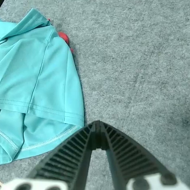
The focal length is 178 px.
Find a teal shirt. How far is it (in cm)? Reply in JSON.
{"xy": [29, 87], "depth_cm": 29.5}
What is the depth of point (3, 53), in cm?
28.9
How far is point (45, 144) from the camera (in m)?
0.289
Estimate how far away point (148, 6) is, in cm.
32.0
